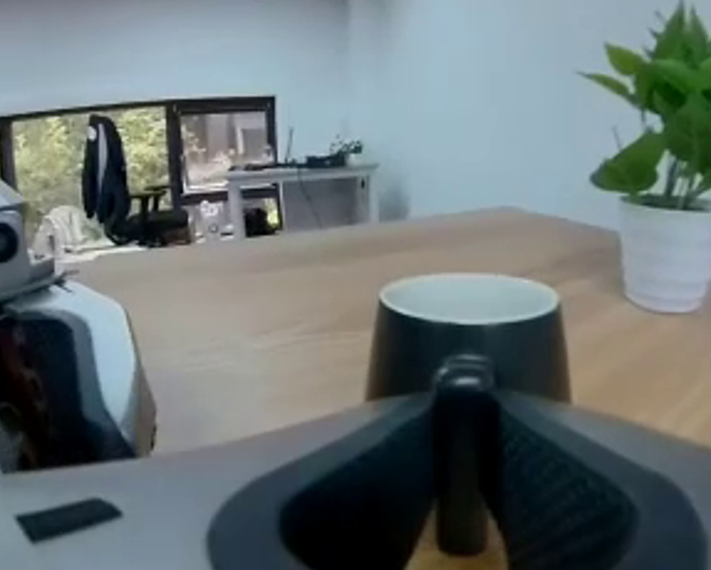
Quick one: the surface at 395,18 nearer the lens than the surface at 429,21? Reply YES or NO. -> NO
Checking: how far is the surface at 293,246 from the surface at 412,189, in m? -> 1.98 m
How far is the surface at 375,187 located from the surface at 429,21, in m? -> 1.21 m
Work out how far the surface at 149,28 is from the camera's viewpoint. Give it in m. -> 2.50 m
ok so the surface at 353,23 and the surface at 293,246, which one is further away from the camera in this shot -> the surface at 353,23
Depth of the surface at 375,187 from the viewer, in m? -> 2.67 m
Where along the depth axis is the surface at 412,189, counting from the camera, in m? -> 2.43 m
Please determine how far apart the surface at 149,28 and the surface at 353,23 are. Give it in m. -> 1.64 m
